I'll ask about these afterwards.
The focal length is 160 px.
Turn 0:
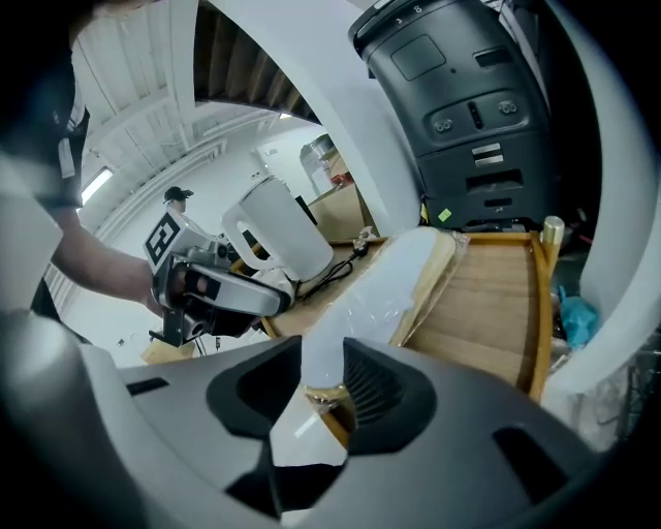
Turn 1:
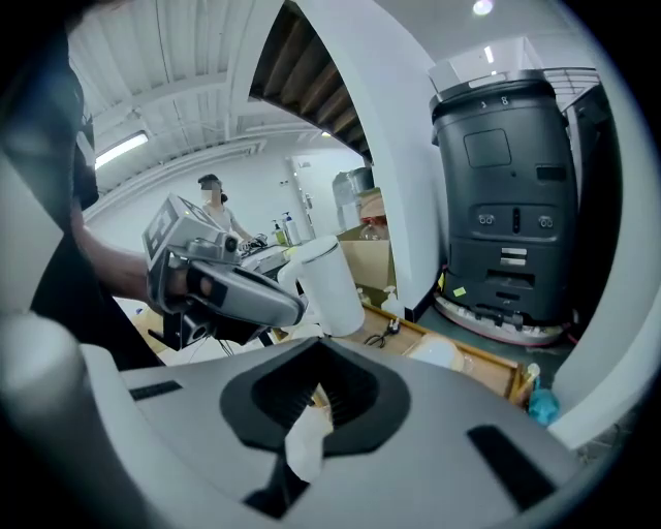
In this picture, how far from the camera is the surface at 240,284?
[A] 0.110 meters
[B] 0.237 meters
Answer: [A]
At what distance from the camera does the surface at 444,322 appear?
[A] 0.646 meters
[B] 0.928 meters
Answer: [A]
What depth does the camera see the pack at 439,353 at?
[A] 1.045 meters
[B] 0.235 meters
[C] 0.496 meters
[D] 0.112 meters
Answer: [B]
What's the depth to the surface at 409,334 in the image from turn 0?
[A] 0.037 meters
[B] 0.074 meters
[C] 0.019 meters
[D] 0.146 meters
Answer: [D]
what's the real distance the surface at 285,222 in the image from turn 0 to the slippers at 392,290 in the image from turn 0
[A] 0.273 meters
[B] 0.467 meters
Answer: [A]
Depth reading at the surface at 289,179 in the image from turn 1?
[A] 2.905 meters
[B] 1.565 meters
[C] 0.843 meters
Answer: [A]
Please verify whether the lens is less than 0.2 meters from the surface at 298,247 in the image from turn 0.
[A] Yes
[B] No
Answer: [B]
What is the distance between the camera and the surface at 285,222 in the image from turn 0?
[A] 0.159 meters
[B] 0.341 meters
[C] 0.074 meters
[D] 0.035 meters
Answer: [B]
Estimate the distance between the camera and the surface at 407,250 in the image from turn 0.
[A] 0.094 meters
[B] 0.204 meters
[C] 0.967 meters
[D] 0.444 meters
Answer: [B]
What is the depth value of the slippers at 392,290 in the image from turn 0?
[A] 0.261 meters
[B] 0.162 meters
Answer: [B]
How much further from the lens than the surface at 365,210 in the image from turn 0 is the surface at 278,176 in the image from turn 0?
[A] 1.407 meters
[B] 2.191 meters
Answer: [B]
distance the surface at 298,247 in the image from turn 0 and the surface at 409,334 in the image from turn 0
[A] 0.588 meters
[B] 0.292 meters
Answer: [B]
